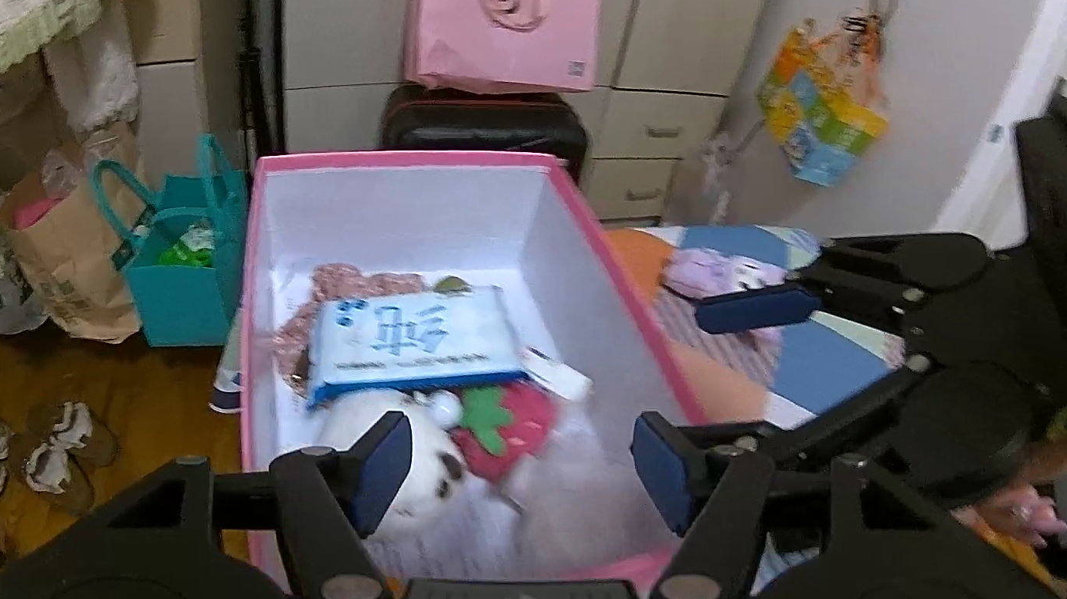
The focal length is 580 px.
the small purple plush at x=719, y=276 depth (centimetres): 46.6
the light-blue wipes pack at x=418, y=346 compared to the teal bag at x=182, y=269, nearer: light-blue wipes pack
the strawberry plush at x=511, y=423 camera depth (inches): 12.5
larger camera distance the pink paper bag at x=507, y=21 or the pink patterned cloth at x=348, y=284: pink paper bag
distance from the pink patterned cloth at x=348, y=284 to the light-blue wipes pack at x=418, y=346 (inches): 2.9
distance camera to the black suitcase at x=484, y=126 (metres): 0.937
